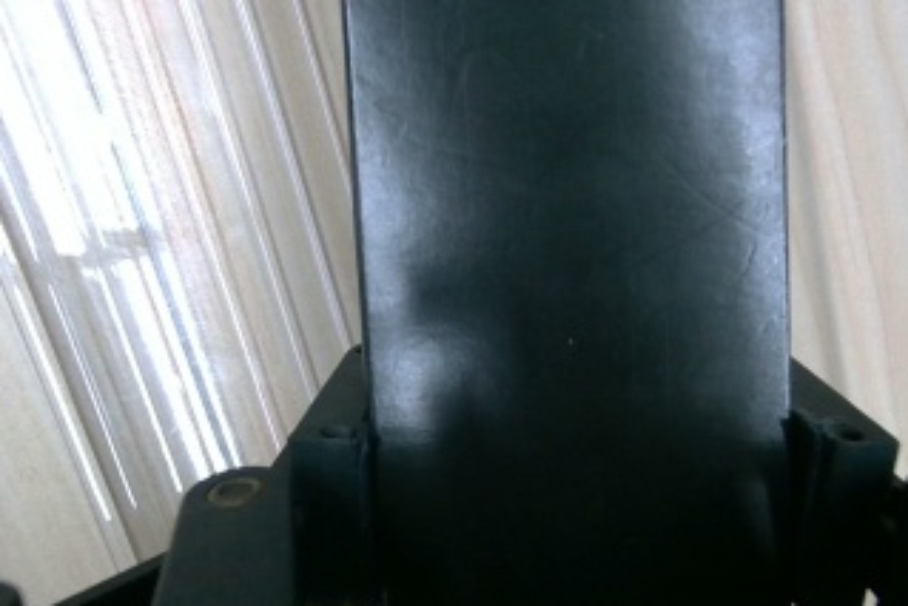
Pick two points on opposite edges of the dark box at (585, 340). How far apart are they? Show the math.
Physical size: about 5.1 cm
Edges: (365, 346), (786, 336)
Size in pixels = sqrt((786 - 365)^2 + (346 - 336)^2) = 421 px
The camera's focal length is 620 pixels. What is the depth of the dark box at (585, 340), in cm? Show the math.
Distance = focal length * physical size / size in pixels = 620 * 5.1 / 421 = 7.5 cm
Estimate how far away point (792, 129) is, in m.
0.155
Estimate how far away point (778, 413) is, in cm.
7.6
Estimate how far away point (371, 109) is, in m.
0.072
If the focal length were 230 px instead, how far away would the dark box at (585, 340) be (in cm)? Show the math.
Distance = focal length * physical size / size in pixels = 230 * 5.1 / 421 = 2.8 cm
